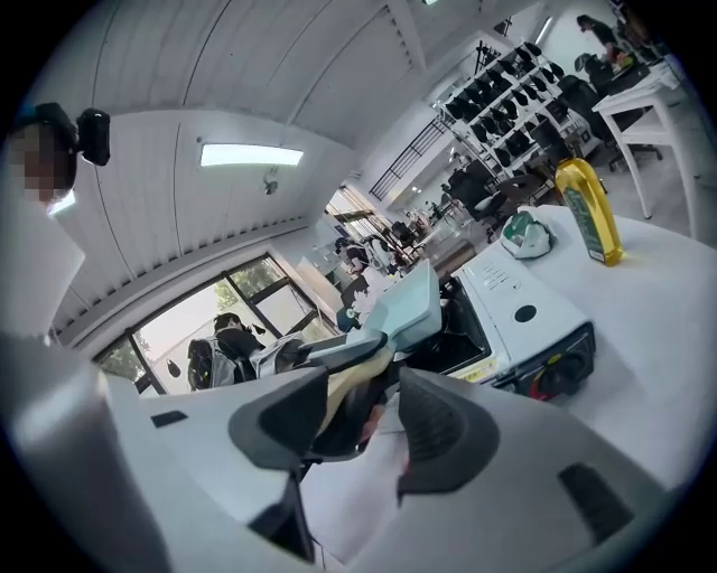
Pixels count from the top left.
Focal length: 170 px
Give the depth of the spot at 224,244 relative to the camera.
roughly 7.2 feet
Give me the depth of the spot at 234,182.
roughly 5.3 feet
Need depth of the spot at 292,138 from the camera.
roughly 5.2 feet
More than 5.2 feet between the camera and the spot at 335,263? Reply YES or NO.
YES
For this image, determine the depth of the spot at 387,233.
roughly 13.6 feet
